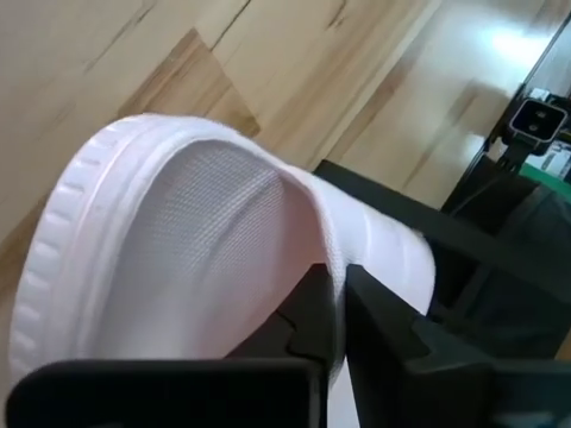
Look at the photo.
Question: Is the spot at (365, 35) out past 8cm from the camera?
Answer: Yes.

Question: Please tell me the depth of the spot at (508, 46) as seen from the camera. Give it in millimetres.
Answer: 312mm.

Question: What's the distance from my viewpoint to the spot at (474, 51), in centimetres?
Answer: 25.8cm.

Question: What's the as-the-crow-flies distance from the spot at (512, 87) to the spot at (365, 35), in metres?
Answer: 0.317m.

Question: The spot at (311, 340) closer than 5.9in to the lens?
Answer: Yes.

